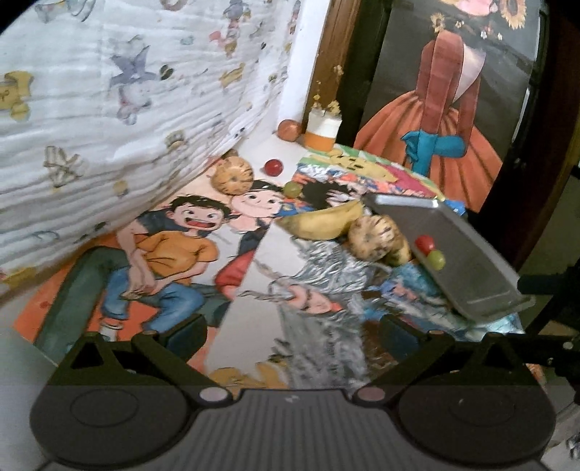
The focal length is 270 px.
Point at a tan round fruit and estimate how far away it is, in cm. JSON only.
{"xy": [233, 175], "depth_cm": 33.3}
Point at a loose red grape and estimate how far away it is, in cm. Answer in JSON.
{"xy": [273, 167], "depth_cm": 43.4}
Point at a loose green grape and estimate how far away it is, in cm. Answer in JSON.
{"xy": [292, 189], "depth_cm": 37.4}
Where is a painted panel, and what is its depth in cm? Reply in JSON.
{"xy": [446, 91], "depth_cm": 70.4}
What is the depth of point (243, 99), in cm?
39.0
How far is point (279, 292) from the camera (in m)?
0.23
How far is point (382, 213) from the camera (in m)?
0.40
